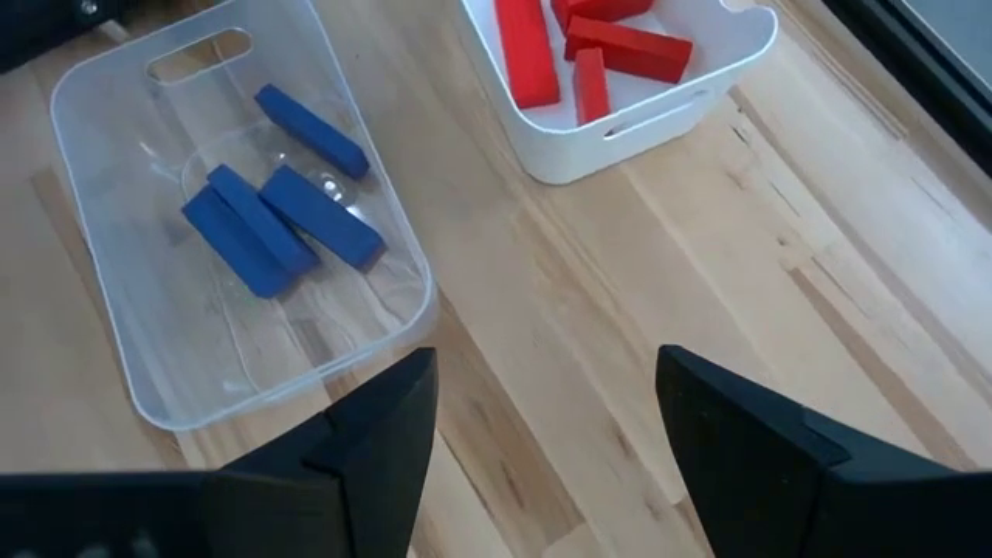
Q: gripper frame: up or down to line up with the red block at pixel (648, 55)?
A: Up
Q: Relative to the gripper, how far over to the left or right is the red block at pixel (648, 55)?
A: Right by 3.0 inches
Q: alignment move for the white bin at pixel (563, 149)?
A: Right by 0.7 inches, up by 1.1 inches
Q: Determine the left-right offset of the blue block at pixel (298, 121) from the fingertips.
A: Left by 5.4 inches
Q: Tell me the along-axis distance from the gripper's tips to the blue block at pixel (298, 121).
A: 8.7 inches
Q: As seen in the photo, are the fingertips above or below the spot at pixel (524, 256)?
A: Below
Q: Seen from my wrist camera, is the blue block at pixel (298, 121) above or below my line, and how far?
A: Up by 1.5 inches
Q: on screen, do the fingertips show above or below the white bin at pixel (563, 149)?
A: Below
